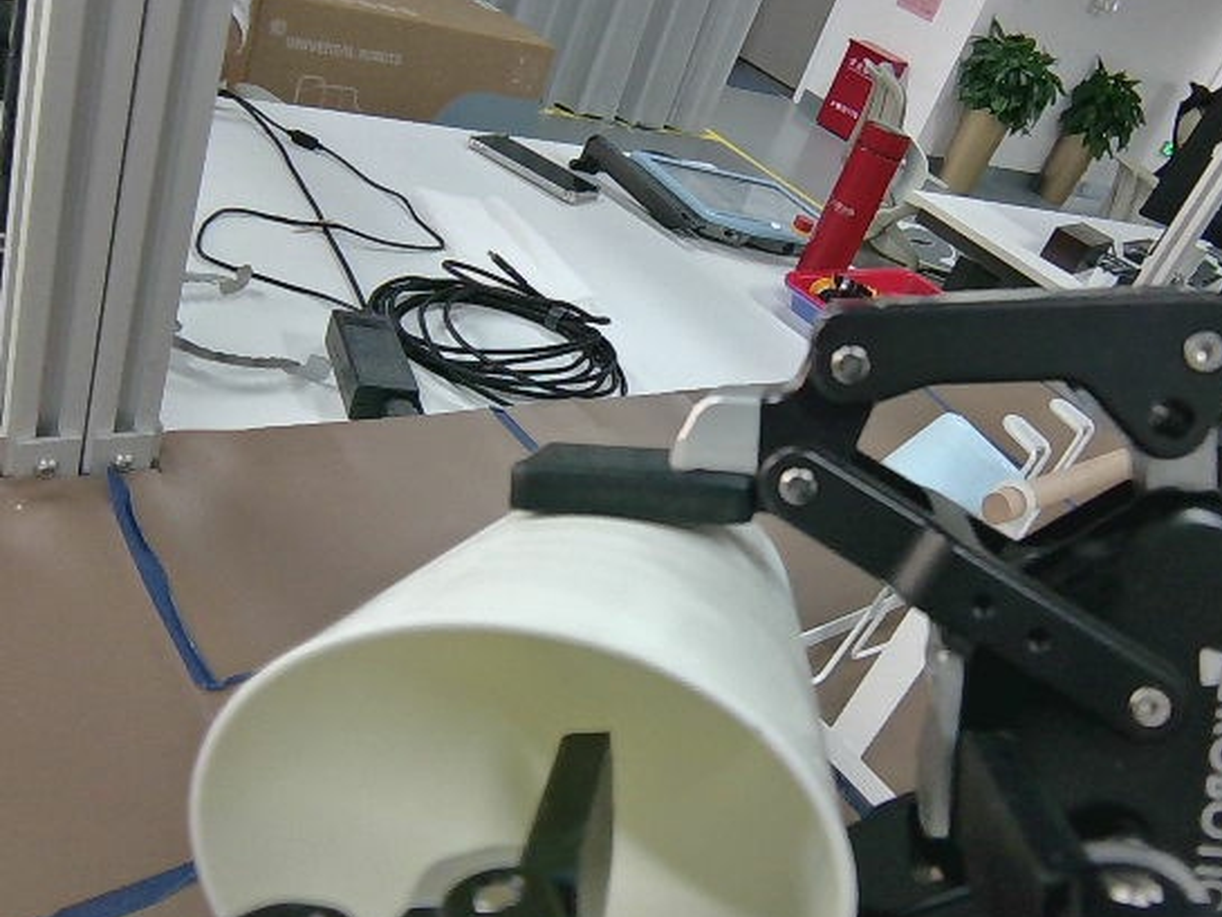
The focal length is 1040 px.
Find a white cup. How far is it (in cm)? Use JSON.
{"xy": [382, 756], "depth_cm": 15.6}
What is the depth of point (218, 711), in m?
0.41
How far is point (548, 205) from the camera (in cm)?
125.0
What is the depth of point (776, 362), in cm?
111.6
